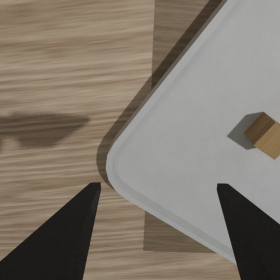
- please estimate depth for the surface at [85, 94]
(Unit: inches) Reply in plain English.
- The surface at [85, 94] has a depth from the camera of 11.2in.
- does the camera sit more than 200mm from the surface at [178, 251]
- yes
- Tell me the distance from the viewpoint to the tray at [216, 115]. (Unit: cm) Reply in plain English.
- The tray at [216, 115] is at a depth of 28.8cm.
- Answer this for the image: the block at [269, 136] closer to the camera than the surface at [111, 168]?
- yes
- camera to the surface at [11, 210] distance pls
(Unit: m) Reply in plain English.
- Looking through the camera, the surface at [11, 210] is about 0.362m away.
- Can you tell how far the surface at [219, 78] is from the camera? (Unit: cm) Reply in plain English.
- The distance between the lens and the surface at [219, 78] is 26.9cm.
